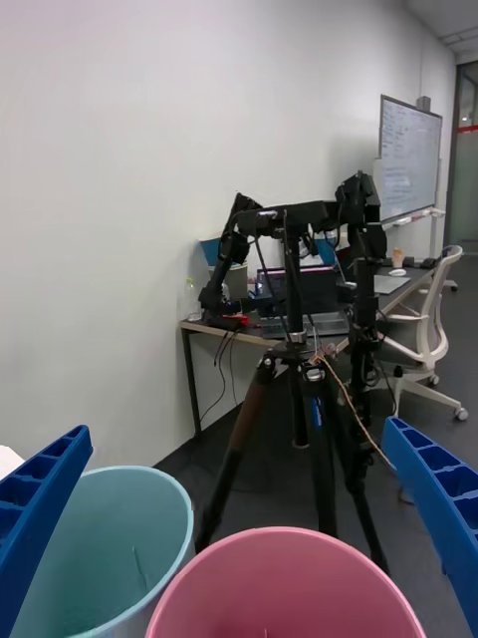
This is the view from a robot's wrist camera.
Point to a tripod, then give the depth in meters. -> (304, 419), 0.8 m
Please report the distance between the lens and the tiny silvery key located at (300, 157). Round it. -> Not found.
i need the depth for the spot at pixel (218, 361)
Round it. -> 2.1 m.
Find the depth of the spot at pixel (198, 350). Round it. -> 2.0 m.
